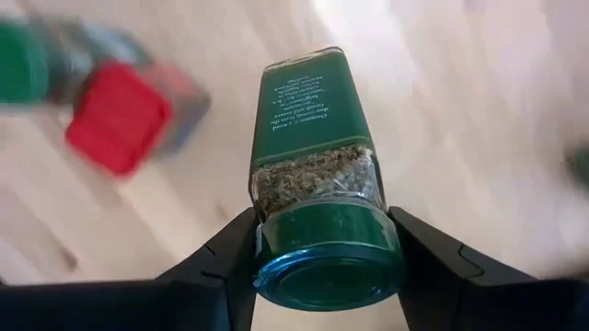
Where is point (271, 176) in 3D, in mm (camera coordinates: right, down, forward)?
(-7, 3, 89)

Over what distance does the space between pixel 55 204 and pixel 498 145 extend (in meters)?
0.41

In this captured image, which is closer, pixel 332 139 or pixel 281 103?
pixel 332 139

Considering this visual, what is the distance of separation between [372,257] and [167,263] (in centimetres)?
28.6

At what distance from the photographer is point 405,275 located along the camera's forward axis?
0.257 feet

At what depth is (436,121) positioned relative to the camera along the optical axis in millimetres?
244

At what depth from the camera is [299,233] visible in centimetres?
7.1

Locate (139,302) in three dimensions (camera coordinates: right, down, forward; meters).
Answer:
(-0.019, 0.016, 0.036)

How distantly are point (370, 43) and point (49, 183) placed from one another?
0.32 m

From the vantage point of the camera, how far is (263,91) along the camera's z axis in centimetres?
12.7

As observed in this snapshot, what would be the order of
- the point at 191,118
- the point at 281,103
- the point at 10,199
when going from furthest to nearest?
the point at 10,199 → the point at 191,118 → the point at 281,103

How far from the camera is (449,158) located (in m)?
0.25

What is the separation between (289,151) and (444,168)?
20.8 cm

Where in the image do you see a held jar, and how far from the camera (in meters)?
[317,175], 0.085 meters

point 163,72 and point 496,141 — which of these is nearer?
point 163,72

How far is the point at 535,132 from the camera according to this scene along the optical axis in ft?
0.80

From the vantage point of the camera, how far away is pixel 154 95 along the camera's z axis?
0.17m

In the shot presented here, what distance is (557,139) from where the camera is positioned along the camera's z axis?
243mm
